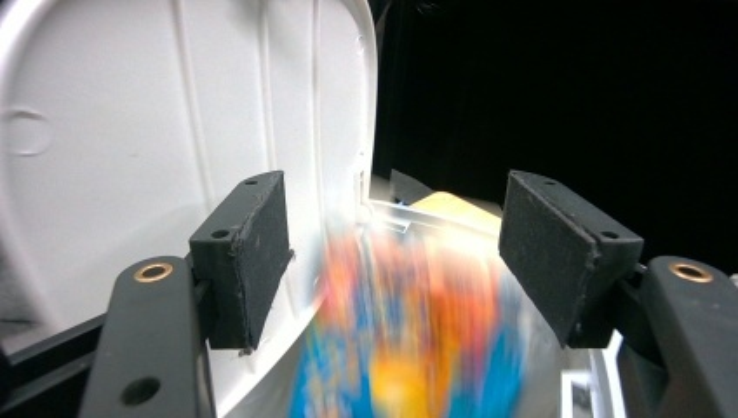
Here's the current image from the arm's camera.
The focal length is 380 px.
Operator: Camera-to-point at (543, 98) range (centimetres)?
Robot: Approximately 118.2 centimeters.
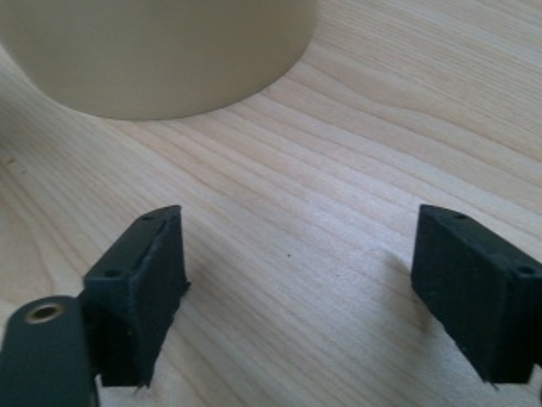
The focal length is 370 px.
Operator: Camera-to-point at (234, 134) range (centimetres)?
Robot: Approximately 13.2 centimeters.
